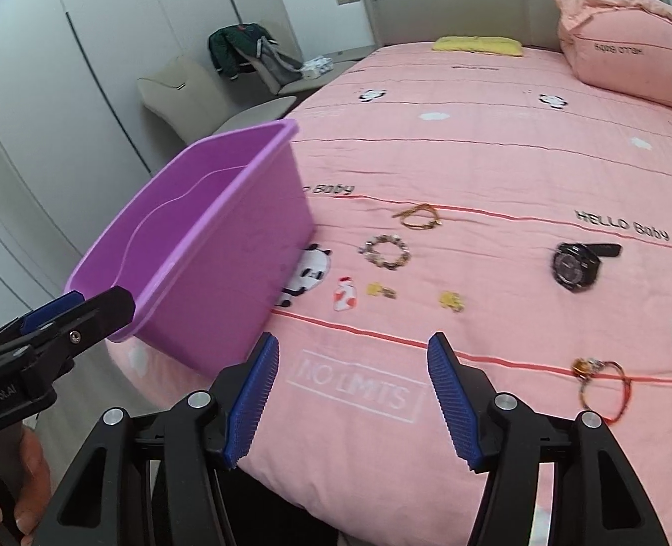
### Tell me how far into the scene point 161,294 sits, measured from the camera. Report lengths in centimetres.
Depth: 23 cm.

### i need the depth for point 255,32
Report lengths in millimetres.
I'd estimate 1225 mm.

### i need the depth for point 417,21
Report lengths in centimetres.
That's 127 cm.

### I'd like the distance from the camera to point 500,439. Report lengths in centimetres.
Around 6 cm.

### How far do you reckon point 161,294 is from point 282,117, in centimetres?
Estimated: 114 cm.

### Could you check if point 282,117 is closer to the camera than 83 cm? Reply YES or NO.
NO

